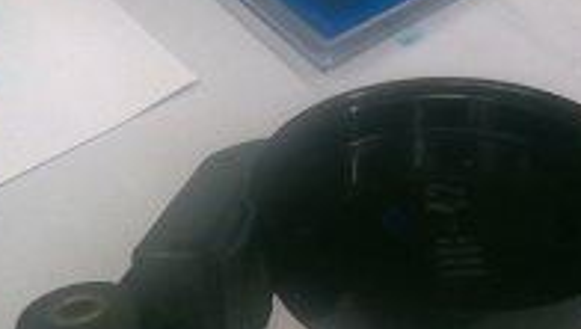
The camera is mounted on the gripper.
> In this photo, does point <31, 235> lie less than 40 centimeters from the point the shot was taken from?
yes
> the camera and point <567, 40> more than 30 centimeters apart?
no
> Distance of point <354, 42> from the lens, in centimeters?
21.7
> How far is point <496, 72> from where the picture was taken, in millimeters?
224
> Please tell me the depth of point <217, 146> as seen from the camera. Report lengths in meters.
0.198
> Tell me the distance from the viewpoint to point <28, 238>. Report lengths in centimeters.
17.7
